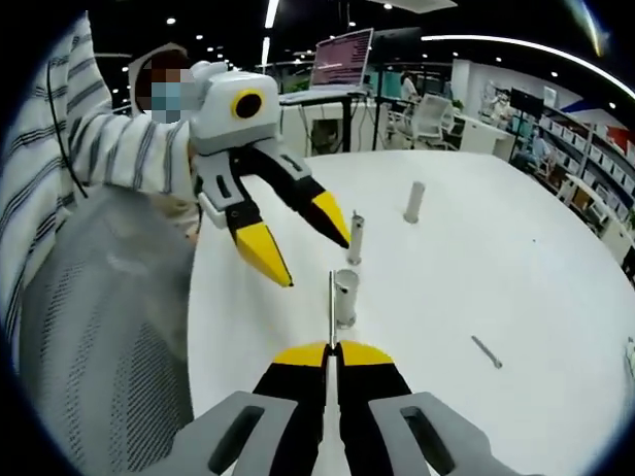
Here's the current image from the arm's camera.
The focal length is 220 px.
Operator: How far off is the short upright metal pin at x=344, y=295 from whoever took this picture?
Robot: About 16.4cm.
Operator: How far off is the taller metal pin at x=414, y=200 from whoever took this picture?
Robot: About 30.1cm.
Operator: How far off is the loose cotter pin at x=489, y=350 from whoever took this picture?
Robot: About 15.2cm.
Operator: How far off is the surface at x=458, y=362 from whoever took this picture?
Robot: About 15.2cm.
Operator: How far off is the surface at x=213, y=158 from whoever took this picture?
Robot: About 16.0cm.
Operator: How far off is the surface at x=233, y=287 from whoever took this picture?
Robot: About 23.8cm.
